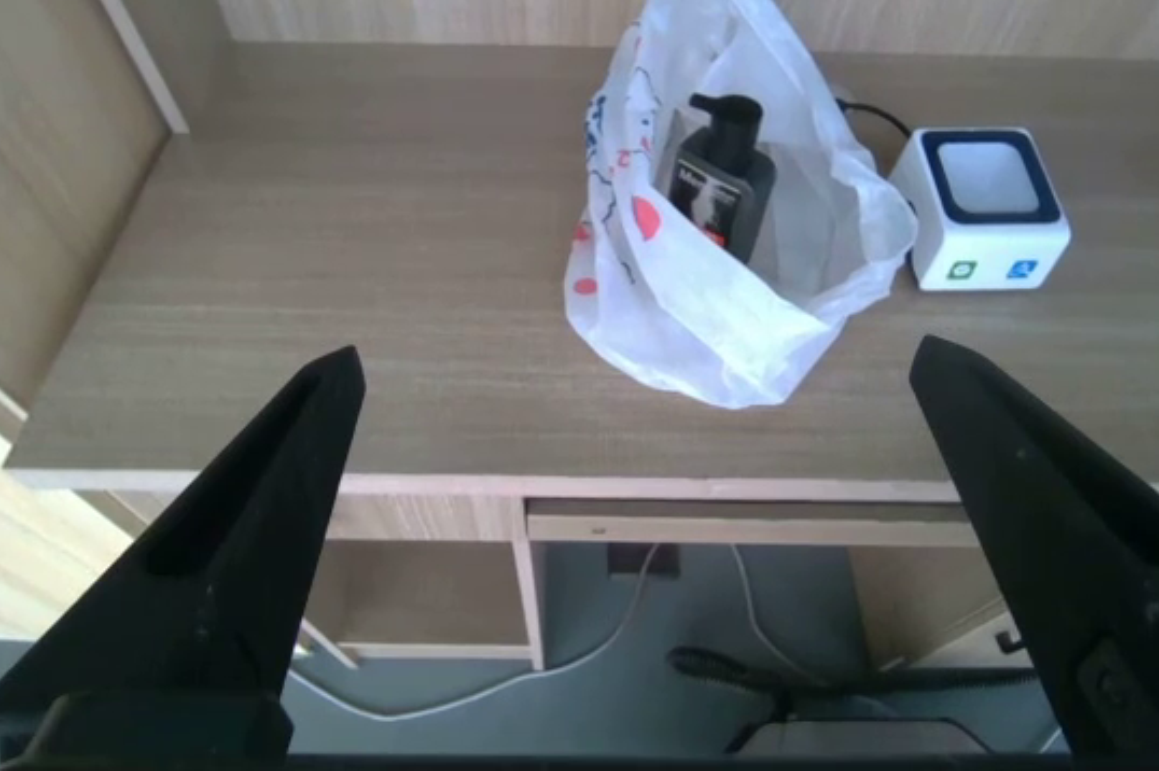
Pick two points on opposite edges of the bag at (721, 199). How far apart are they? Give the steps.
Actual size ≈ 21.2 cm
Edges: (588, 182), (915, 225)
Size in the image = sqrt((915 - 588)^2 + (225 - 182)^2) = 330 px
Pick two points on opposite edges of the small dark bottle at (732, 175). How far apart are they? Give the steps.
Actual size ≈ 6.2 cm
Edges: (676, 161), (772, 186)
Size in the image = sqrt((772 - 676)^2 + (186 - 161)^2) = 99 px
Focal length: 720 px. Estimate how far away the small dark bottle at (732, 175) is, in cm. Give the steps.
Depth = focal length * actual size / size in the image = 720 * 6.2 / 99 = 45.1 cm
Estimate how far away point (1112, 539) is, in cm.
8.2
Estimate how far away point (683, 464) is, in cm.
43.1
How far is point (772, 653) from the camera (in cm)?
103.5
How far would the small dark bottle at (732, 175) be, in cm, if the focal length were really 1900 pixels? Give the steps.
Depth = focal length * actual size / size in the image = 1900 * 6.2 / 99 = 119.0 cm
